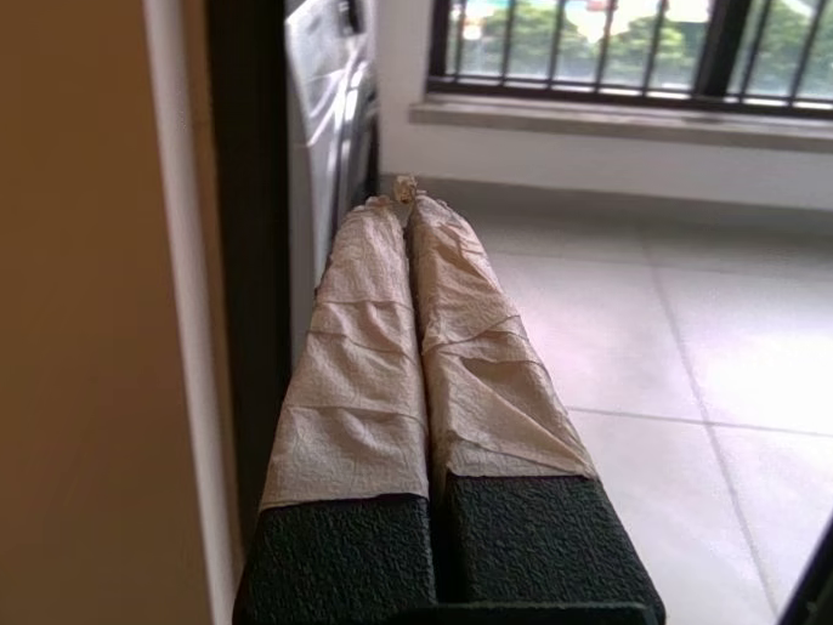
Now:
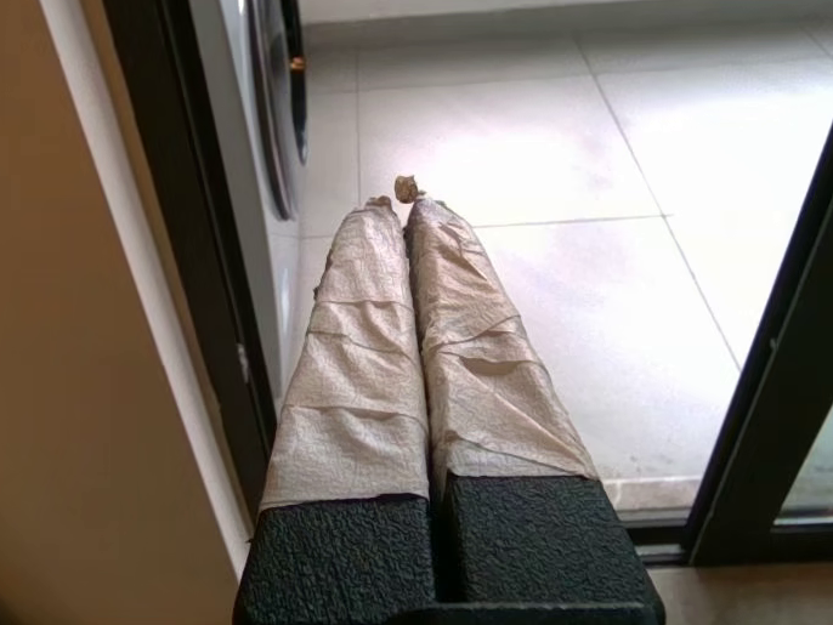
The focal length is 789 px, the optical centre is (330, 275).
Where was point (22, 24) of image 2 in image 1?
[149, 221]
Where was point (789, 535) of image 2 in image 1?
out of view
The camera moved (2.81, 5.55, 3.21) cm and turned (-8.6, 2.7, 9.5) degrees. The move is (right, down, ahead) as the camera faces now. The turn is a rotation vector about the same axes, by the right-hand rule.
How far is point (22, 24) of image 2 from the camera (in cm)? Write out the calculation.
In image 1: (149, 221)
Lens distortion: small
Corrected for the turn = (149, 221) rotated by (8.6, -2.7, -9.5) degrees = (89, 134)
Shift in y = 134 - 24 = 110 px
Pixels from centre = 134 - 275 = -141 px
Depth = (focal length * move down - pixels from centre * move ahead) / shift = (789 * 5.55 - (-141) * 3.21) / 110 = (4378.95 - (-452.61)) / 110 = 4831.56 / 110 = 43.9 cm
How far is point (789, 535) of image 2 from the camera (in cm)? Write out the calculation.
In image 1: out of view, so can't triangulate
Depth by eye: about 100.1 cm
